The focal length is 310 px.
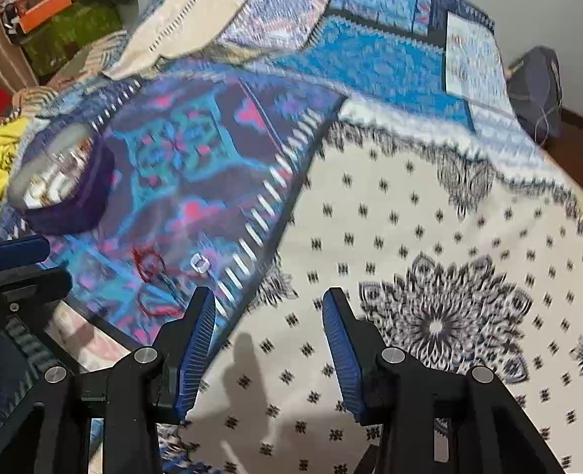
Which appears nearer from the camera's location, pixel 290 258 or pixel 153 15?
pixel 290 258

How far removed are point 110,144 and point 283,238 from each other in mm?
182

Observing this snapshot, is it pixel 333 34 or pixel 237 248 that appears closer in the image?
pixel 237 248

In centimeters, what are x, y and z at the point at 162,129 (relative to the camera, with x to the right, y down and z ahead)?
(-10.4, -8.7, 22.6)

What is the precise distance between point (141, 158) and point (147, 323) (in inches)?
5.24

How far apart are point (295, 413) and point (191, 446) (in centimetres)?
5.5

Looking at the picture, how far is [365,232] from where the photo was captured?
18.6 cm

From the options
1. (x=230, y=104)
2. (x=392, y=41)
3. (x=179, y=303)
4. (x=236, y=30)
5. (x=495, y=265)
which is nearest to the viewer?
(x=495, y=265)

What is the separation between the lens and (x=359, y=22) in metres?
0.441

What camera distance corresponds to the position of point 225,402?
0.138m

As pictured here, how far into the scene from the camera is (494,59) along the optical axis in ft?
1.313

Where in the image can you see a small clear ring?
[201, 262]

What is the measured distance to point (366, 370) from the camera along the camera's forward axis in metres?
0.077

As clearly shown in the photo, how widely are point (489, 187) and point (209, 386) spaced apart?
21.2 centimetres

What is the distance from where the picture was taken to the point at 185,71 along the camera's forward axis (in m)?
0.270

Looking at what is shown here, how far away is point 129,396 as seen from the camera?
2.37 inches

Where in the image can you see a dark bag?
(534, 90)

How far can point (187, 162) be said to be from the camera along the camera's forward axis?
20.7 centimetres

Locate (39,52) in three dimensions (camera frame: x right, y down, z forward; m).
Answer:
(-1.298, -0.958, 0.989)
